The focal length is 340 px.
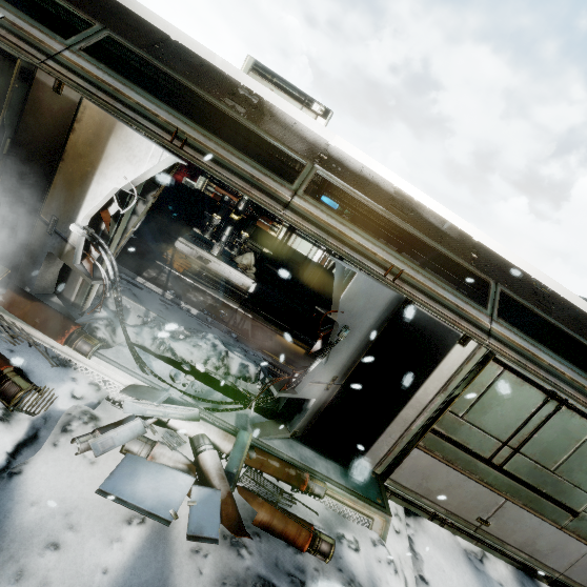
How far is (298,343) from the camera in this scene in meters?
9.81

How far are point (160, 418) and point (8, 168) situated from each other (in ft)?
13.1

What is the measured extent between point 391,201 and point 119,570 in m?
6.62

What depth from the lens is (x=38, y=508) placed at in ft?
9.65

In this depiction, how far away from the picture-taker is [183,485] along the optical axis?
3.48 m

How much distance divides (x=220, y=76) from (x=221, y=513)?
23.4 feet

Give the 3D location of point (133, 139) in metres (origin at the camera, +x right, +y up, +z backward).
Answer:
(-1.81, 1.73, -3.82)

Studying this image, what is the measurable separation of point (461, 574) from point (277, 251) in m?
10.4

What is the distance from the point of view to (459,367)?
4987 mm

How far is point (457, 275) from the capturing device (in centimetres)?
1011

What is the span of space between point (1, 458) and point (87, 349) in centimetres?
142

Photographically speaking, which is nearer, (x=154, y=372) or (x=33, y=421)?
(x=33, y=421)

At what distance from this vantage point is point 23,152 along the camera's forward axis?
181 inches

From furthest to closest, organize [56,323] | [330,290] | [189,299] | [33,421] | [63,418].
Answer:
[330,290] > [189,299] > [56,323] > [63,418] > [33,421]

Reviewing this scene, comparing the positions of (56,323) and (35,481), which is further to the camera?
(56,323)

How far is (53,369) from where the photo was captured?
160 inches

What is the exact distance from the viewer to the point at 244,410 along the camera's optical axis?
506cm

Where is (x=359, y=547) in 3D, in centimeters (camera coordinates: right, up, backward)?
(83, -323, -420)

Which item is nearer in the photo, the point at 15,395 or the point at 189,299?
the point at 15,395

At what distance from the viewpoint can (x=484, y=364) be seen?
486 centimetres

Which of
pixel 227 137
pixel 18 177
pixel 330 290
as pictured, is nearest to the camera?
pixel 18 177

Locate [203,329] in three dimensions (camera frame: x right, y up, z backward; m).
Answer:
(-1.98, -0.80, -7.38)

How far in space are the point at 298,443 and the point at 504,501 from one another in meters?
3.52
